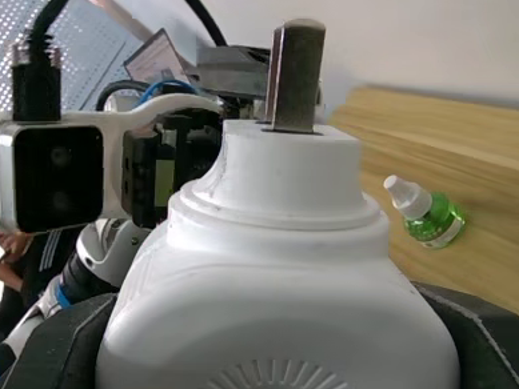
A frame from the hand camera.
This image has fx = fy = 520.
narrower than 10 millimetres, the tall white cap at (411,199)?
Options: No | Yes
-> No
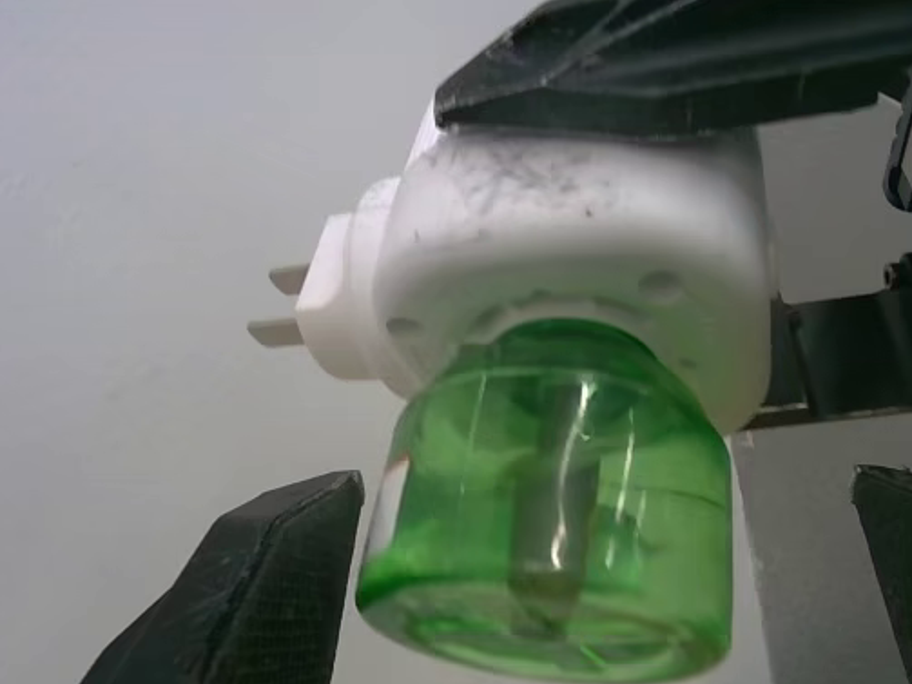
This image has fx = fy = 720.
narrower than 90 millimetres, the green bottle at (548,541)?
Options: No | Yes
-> Yes
